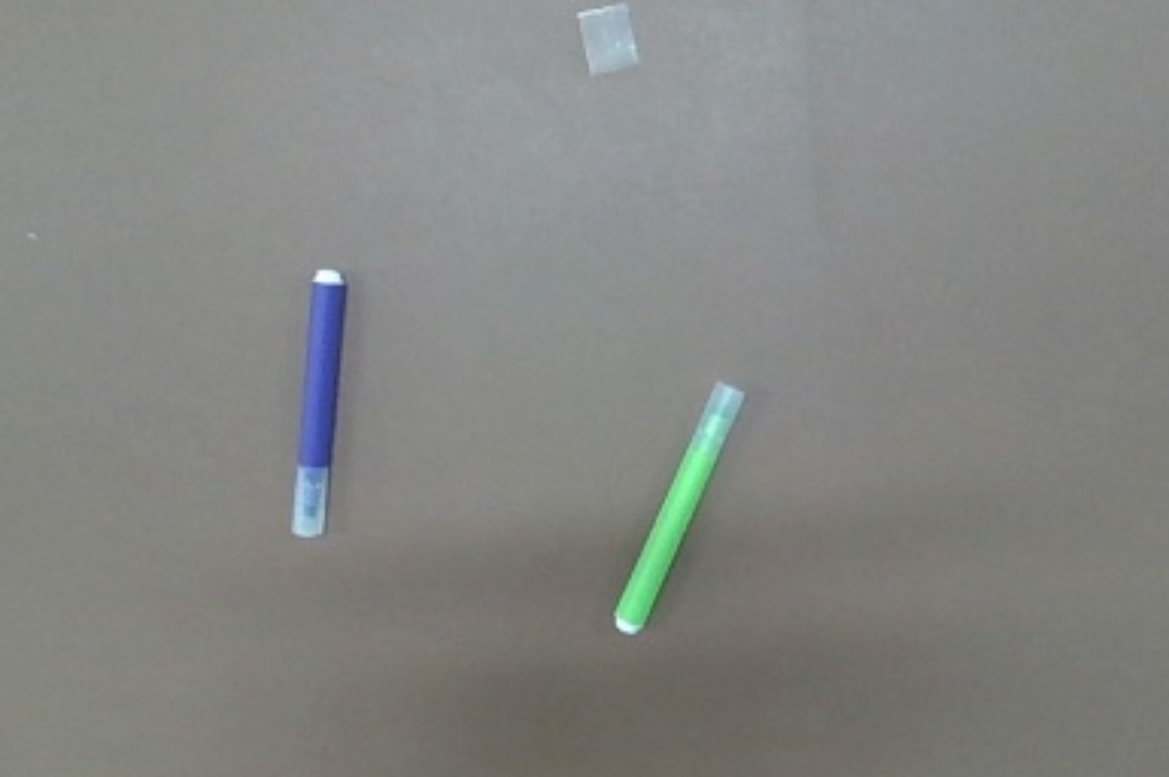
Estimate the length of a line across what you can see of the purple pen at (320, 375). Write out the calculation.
Actual size ≈ 13.5 cm
Edge pixels: (307, 536), (330, 270)
Size in the image = sqrt((330 - 307)^2 + (536 - 270)^2) = 267 px
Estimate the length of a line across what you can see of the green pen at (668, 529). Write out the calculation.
Actual size ≈ 13.3 cm
Edge pixels: (623, 632), (733, 385)
Size in the image = sqrt((733 - 623)^2 + (632 - 385)^2) = 270 px
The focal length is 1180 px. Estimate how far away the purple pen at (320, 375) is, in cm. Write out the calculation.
Depth = focal length * actual size / size in the image = 1180 * 13.5 / 267 = 59.7 cm
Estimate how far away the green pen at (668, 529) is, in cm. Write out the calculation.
Depth = focal length * actual size / size in the image = 1180 * 13.3 / 270 = 58.1 cm
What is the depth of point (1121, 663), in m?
0.579
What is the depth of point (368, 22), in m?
0.570
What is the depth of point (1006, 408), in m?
0.571
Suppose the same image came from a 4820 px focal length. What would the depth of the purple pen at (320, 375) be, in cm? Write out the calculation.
Depth = focal length * actual size / size in the image = 4820 * 13.5 / 267 = 243.7 cm
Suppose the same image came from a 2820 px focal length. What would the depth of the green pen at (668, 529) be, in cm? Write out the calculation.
Depth = focal length * actual size / size in the image = 2820 * 13.3 / 270 = 138.9 cm
